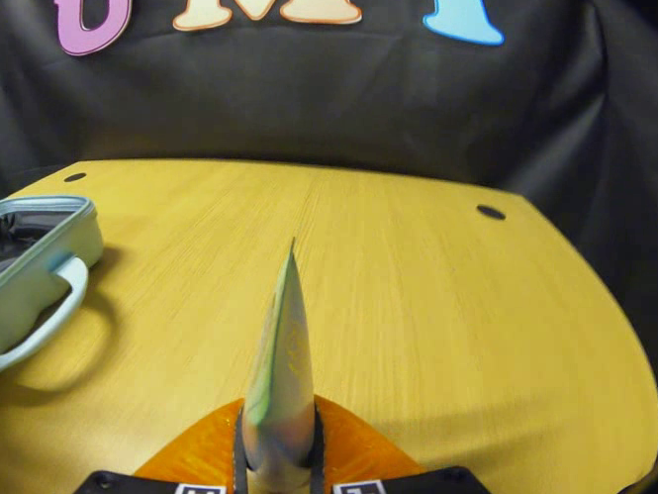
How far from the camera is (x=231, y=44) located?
1.536 feet

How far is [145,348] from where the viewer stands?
203 millimetres

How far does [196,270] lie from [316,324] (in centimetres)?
13.5

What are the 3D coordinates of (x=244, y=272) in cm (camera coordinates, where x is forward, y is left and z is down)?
(30.1, 8.2, 2.9)

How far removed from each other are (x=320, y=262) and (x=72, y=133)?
0.71 m

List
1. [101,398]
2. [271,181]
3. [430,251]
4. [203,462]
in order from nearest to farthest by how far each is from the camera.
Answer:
[203,462] → [101,398] → [430,251] → [271,181]

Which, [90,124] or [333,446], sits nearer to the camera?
[333,446]

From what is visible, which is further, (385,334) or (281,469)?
(385,334)

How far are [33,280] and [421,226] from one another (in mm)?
466

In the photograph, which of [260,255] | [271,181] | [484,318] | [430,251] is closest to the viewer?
[484,318]

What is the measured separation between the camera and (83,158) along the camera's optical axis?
22.57 inches

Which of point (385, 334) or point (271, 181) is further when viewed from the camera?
point (271, 181)

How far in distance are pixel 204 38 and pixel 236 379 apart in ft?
2.15

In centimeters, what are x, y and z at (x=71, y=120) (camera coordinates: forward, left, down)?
(50.4, 58.8, -36.1)

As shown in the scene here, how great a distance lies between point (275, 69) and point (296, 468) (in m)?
0.64

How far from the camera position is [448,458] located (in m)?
0.15

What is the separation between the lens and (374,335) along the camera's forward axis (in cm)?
25.1

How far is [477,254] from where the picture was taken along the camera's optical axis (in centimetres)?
38.3

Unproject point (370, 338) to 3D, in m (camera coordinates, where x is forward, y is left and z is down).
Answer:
(0.247, -0.036, 0.083)

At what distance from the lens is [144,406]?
16.0 cm

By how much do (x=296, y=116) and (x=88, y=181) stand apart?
0.44 metres

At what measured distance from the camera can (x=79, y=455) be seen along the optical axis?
0.11 meters

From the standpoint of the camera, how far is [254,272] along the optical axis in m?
0.30
